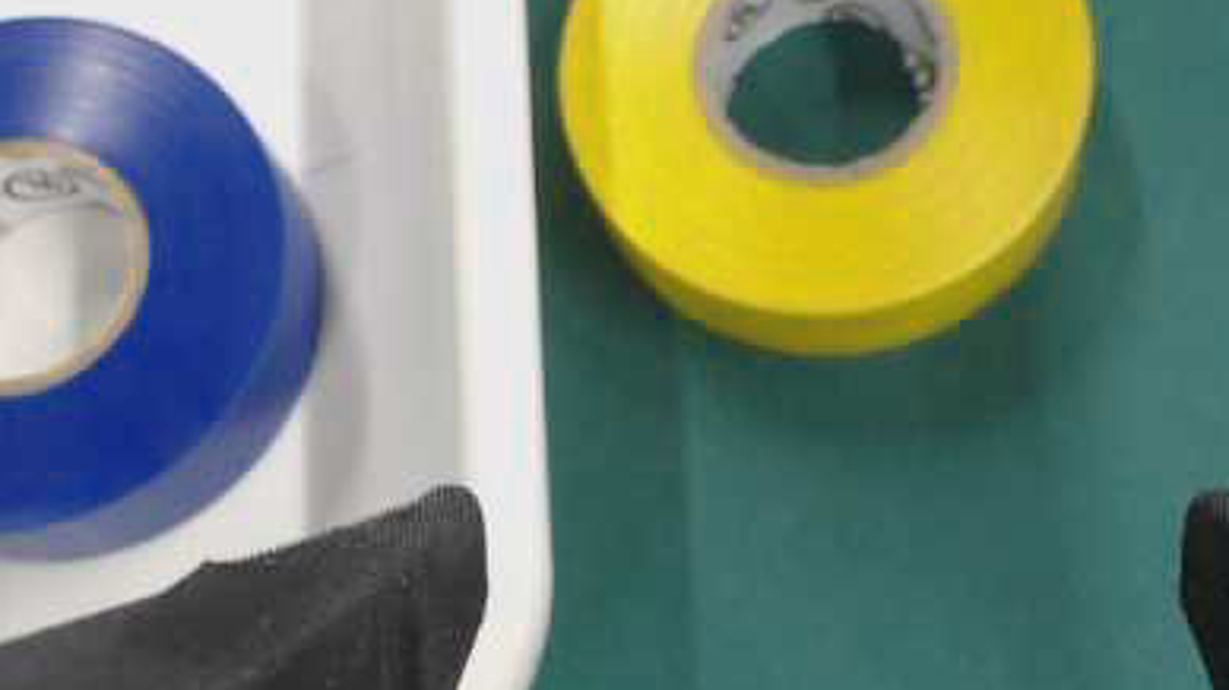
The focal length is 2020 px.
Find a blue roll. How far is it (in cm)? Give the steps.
Position in the image: (80, 463)
Endpoints: (58, 20), (58, 555)
Size in the image = 555 − 20 = 535 px
True size ≈ 7.5 cm
Distance = focal length × true size / size in the image = 2020 × 7.5 / 535 = 28.3 cm
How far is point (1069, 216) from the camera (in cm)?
28.8
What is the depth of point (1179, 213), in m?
0.29
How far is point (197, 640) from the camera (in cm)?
12.1
